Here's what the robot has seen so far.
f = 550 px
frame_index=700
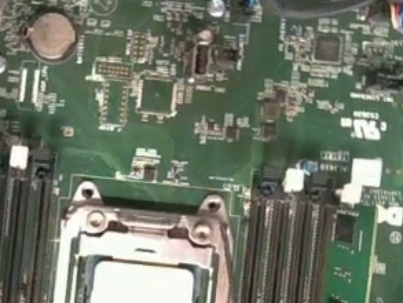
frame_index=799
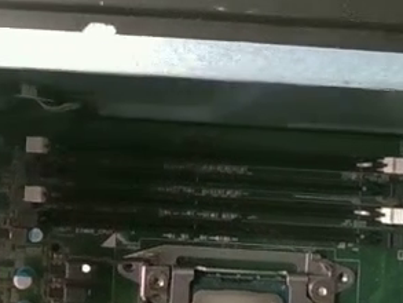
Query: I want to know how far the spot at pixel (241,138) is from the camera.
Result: Around 24.4 centimeters.
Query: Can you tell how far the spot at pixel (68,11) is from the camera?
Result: Around 8.9 centimeters.
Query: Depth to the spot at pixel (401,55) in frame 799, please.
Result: Around 9.7 centimeters.
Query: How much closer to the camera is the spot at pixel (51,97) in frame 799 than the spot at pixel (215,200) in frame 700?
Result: 3.5 centimeters.
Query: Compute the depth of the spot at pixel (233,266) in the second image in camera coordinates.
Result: Around 24.0 centimeters.
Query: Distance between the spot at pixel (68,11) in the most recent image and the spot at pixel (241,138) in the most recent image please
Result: Around 16.1 centimeters.
